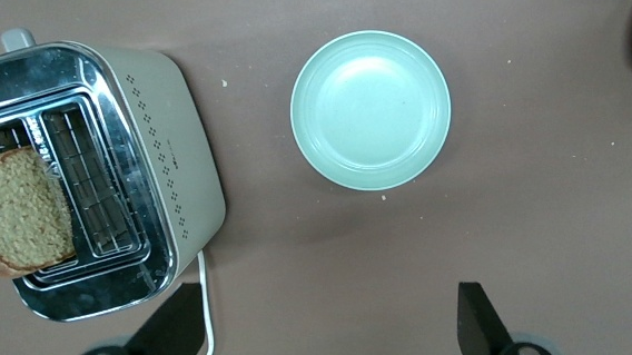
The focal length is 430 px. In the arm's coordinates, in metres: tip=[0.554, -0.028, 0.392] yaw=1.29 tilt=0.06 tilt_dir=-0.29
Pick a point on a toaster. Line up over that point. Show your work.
Toaster: pixel (109, 117)
Where the gripper would land: (351, 130)
Offset right in the image ≈ -0.206 m
Offset up in the image ≈ 0.045 m
Image right, in the arm's axes = (cos(yaw), sin(yaw)) = (cos(1.29), sin(1.29)) = (0.277, 0.961)
Image up, in the arm's axes = (-sin(yaw), cos(yaw)) = (-0.961, 0.277)
Move = offset right × image right + offset up × image up = -0.206 × (0.277, 0.961) + 0.045 × (-0.961, 0.277) = (-0.100, -0.186) m
New position = tip + move = (0.554, -0.028) + (-0.100, -0.186) = (0.454, -0.214) m
Distance to move = √((-0.100)² + (-0.186)²) = 0.211 m
Lined up before moving (within 0.02 m)? 0.211 ≥ 0.02, so no
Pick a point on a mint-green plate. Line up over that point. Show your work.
Mint-green plate: pixel (369, 96)
Where the gripper would land: (351, 130)
Offset right in the image ≈ 0.024 m
Offset up in the image ≈ 0.043 m
Image right, in the arm's axes = (cos(yaw), sin(yaw)) = (cos(1.29), sin(1.29)) = (0.277, 0.961)
Image up, in the arm's axes = (-sin(yaw), cos(yaw)) = (-0.961, 0.277)
Move = offset right × image right + offset up × image up = 0.024 × (0.277, 0.961) + 0.043 × (-0.961, 0.277) = (-0.035, 0.035) m
New position = tip + move = (0.554, -0.028) + (-0.035, 0.035) = (0.519, 0.007) m
Distance to move = √((-0.035)² + 0.035²) = 0.049 m
Lined up before moving (within 0.02 m)? 0.049 ≥ 0.02, so no
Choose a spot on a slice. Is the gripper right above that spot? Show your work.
Slice: pixel (36, 217)
Where the gripper would land: (351, 130)
Offset right in the image ≈ -0.277 m
Offset up in the image ≈ -0.042 m
Image right, in the arm's axes = (cos(yaw), sin(yaw)) = (cos(1.29), sin(1.29)) = (0.277, 0.961)
Image up, in the arm's axes = (-sin(yaw), cos(yaw)) = (-0.961, 0.277)
Move = offset right × image right + offset up × image up = -0.277 × (0.277, 0.961) + (-0.042) × (-0.961, 0.277) = (-0.036, -0.278) m
New position = tip + move = (0.554, -0.028) + (-0.036, -0.278) = (0.518, -0.306) m
Distance to move = √((-0.036)² + (-0.278)²) = 0.280 m
Lined up (within 0.02 m)? 0.280 ≥ 0.02, so no
